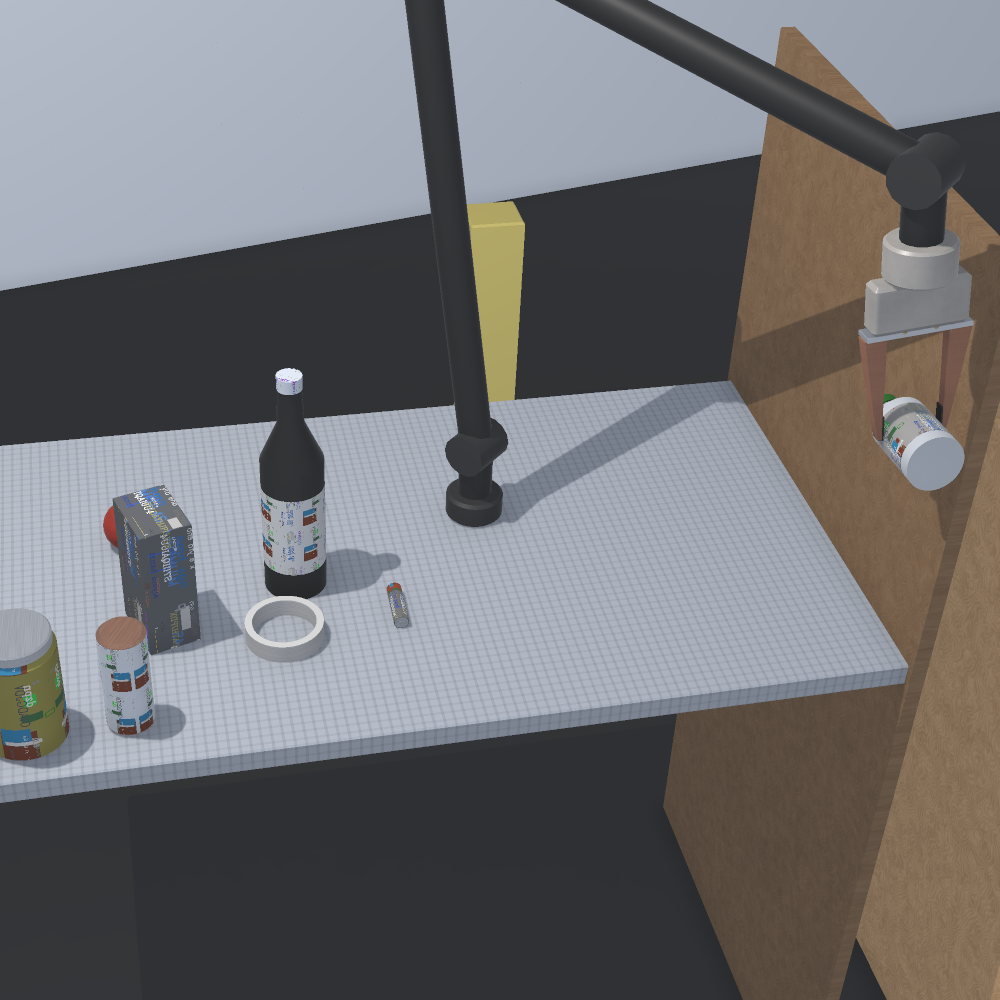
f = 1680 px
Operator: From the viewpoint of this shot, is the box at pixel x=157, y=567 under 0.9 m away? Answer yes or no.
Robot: no
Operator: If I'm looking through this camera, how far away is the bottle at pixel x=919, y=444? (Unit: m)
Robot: 1.70
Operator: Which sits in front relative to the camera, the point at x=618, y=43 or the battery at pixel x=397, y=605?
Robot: battery at pixel x=397, y=605
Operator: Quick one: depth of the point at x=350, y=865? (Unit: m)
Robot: 2.91
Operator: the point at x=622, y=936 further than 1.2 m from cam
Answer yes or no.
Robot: yes
